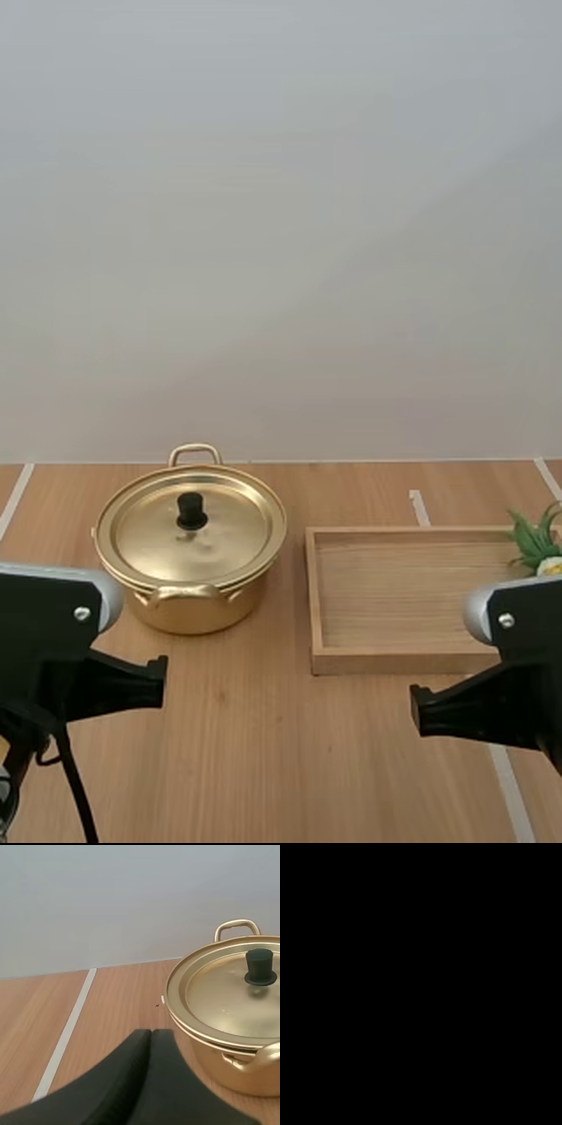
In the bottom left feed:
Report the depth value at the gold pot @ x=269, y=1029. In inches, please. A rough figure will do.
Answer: Approximately 9 inches.
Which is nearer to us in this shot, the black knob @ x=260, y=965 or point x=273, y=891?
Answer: The black knob @ x=260, y=965 is closer to the camera.
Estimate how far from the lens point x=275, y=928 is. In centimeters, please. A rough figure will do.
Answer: Approximately 45 centimeters.
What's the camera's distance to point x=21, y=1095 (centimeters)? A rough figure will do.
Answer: Looks like 32 centimeters.
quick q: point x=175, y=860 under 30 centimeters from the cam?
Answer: no
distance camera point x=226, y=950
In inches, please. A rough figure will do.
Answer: It's roughly 13 inches from the lens.
